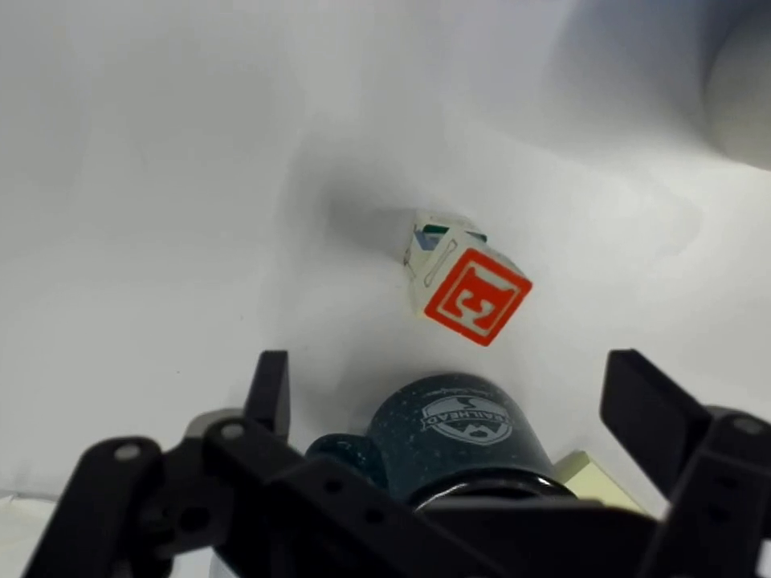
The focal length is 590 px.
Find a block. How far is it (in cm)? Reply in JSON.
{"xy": [469, 286], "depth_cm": 21.3}
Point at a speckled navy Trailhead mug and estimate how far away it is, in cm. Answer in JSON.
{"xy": [448, 444], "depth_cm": 26.5}
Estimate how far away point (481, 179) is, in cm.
28.9
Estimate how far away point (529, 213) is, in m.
0.30
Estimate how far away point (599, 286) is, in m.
0.31
